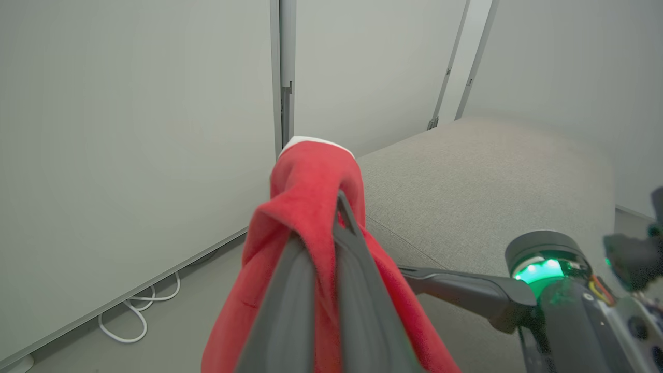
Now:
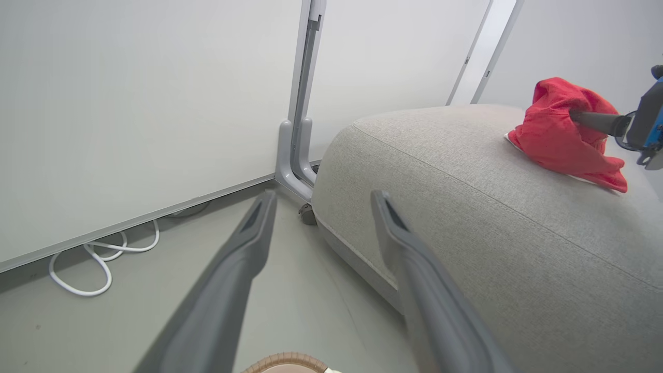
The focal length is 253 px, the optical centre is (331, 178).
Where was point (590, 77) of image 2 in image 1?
[567, 79]
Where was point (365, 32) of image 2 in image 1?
[336, 80]
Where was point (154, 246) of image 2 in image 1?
[176, 294]
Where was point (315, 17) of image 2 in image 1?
[286, 84]
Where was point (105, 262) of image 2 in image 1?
[140, 312]
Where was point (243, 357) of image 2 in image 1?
out of view
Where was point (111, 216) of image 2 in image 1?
[140, 276]
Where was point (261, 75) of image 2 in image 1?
[246, 142]
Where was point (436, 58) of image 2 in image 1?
[415, 78]
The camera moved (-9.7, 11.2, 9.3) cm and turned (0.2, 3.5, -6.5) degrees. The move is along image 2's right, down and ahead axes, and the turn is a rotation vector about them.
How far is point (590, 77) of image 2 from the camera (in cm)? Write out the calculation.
In image 1: (567, 79)
Lens distortion: too large to triangulate
Depth by eye ≈ 98.2 cm
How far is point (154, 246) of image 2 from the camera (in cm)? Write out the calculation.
In image 1: (176, 294)
Lens distortion: small
Corrected for the turn = (176, 294) rotated by (-0.2, -3.5, 6.5) degrees = (141, 280)
Parallax in y = 280 - 246 = 34 px
Pixels from centre = 280 - 178 = 102 px
Depth = (focal length · move down - pixels from centre · move ahead) / parallax = (253 · 11.2 - 102 · 9.3) / 34 = (2833.6 - 948.6) / 34 = 1885 / 34 = 55.4 cm
